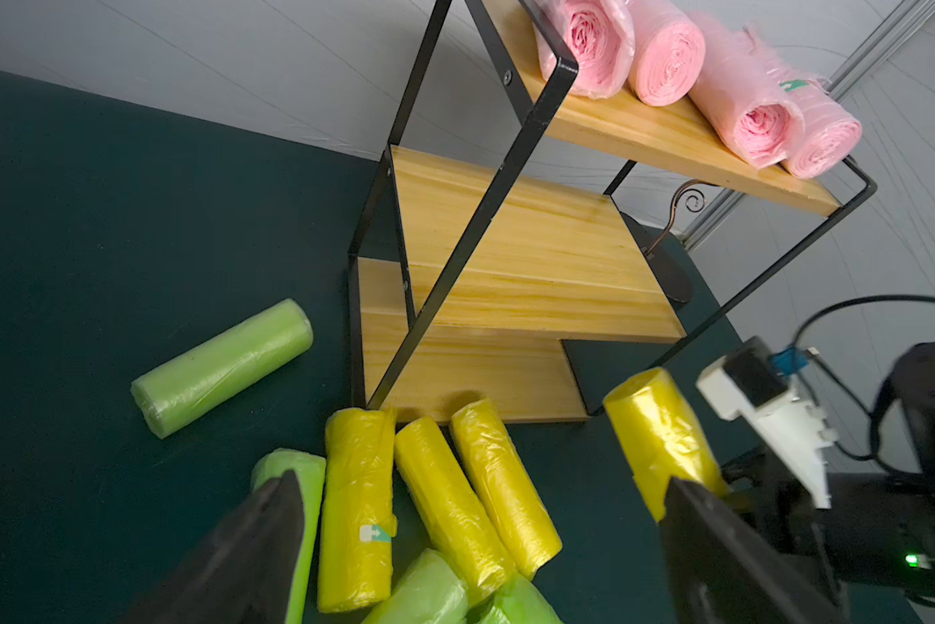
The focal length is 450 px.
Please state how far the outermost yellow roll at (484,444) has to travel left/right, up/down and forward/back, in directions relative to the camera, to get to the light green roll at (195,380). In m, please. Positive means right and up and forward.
-0.231, 0.071, -0.058
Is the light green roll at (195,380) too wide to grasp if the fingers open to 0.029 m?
yes
